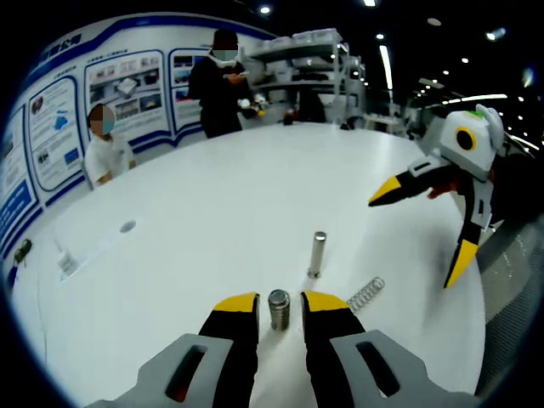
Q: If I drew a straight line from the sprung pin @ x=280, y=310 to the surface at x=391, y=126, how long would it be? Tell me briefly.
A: ~195.7 inches
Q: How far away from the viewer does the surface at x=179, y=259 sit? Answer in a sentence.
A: The camera is 8.3 inches from the surface at x=179, y=259.
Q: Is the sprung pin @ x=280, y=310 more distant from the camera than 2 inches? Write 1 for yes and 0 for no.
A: 1
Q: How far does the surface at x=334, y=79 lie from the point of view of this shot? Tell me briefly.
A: Estimated at 63.1 inches.
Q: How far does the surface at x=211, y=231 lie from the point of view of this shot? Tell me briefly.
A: Depth: 10.3 inches.
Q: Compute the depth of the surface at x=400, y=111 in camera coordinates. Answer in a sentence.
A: I'd say 127.1 inches.
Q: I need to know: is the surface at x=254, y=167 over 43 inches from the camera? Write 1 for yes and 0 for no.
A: 0
